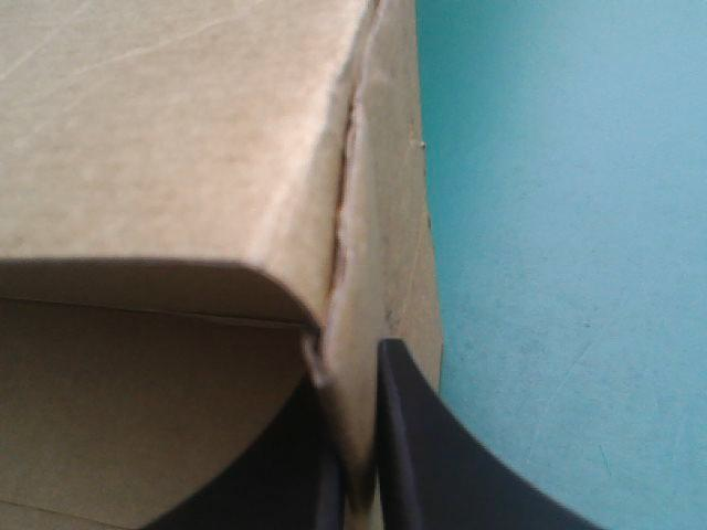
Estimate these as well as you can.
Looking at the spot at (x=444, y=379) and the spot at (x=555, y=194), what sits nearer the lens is the spot at (x=444, y=379).
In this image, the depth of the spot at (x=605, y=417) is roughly 0.230 m.
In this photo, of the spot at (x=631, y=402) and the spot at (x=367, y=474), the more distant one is the spot at (x=631, y=402).
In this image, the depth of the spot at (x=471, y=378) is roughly 0.251 m.
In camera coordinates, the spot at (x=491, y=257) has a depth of 0.282 m.
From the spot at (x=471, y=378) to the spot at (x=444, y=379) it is 0.012 m.
